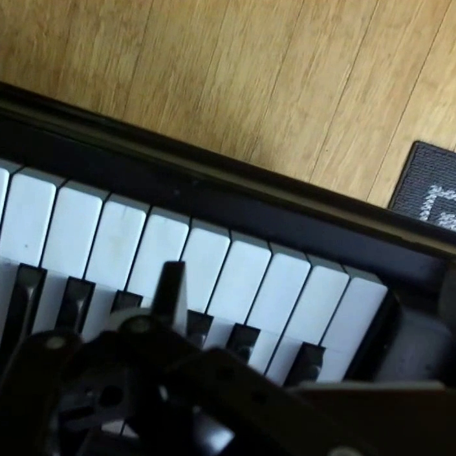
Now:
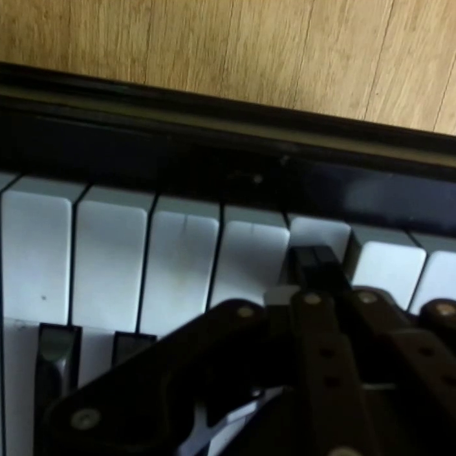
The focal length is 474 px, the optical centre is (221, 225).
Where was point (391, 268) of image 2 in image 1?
[249, 260]
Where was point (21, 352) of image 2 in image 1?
[3, 281]
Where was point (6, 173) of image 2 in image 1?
[15, 163]
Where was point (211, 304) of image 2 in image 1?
[134, 267]
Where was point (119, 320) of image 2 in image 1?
[73, 269]
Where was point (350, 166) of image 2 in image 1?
[235, 193]
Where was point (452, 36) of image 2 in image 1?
[394, 113]
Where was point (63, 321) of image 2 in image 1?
[36, 264]
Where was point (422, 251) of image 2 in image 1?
[269, 252]
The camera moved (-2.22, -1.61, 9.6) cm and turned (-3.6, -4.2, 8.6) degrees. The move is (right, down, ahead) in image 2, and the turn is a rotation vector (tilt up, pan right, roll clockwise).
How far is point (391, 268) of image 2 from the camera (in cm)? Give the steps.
Match in image 1: (249, 260)
Lens distortion: small
Without the rotation = (249, 260) rotated by (3.6, 4.2, -8.6) degrees = (287, 223)
Parallax in x = 287 - 391 = -104 px
Pixels from centre = 287 - 221 = 66 px
Depth = (focal length * move right - pixels from centre * move ahead) / parallax = (474 * (-2.22) - 66 * 9.6) / (-104) = (-1052.28 - 633.6) / (-104) = -1685.88 / (-104) = 16.2 cm
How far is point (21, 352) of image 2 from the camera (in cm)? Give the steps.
Match in image 1: (3, 281)
Lens distortion: small
Without the rotation = (3, 281) rotated by (3.6, 4.2, -8.6) degrees = (53, 278)
Parallax in y = 278 - 352 = -74 px
Pixels from centre = 278 - 225 = 53 px
Depth = (focal length * move down - pixels from centre * move ahead) / parallax = (474 * (-1.61) - 53 * 9.6) / (-74) = (-763.14 - 508.8) / (-74) = -1271.94 / (-74) = 17.2 cm
